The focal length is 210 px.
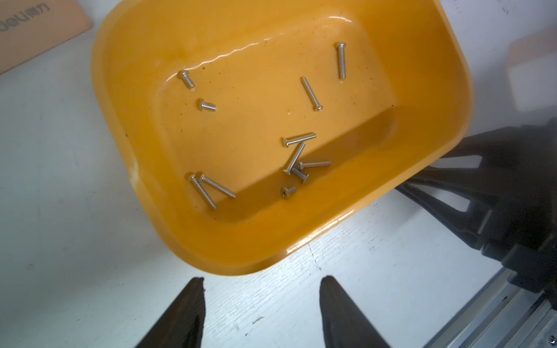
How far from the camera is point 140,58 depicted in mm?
136

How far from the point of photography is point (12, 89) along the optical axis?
0.14m

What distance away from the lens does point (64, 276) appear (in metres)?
0.15

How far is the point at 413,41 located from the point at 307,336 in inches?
10.26

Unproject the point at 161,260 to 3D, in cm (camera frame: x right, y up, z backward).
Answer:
(-9.3, -6.4, -16.5)

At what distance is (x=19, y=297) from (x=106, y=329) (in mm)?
62

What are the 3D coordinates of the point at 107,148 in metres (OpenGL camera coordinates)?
(-0.134, 0.019, -0.158)

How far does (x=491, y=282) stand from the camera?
254 millimetres

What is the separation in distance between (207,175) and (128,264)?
86 mm

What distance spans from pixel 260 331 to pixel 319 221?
0.12 m

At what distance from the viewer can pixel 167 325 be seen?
0.220ft

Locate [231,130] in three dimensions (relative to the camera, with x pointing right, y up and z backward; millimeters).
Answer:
(-42, 36, -183)

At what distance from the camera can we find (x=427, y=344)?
22.8 cm

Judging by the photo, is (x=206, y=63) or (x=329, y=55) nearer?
(x=206, y=63)

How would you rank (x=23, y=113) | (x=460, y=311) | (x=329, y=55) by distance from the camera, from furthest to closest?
(x=460, y=311) > (x=329, y=55) > (x=23, y=113)

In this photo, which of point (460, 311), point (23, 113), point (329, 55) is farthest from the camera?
point (460, 311)

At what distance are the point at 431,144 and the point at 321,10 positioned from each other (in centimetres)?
15.3

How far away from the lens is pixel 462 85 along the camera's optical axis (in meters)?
0.17

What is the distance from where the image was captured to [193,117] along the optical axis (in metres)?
0.17

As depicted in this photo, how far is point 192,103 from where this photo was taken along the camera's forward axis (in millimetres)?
175

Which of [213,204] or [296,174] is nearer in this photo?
[213,204]

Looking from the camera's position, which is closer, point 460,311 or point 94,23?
point 94,23

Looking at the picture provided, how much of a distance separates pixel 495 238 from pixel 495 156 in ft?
0.20
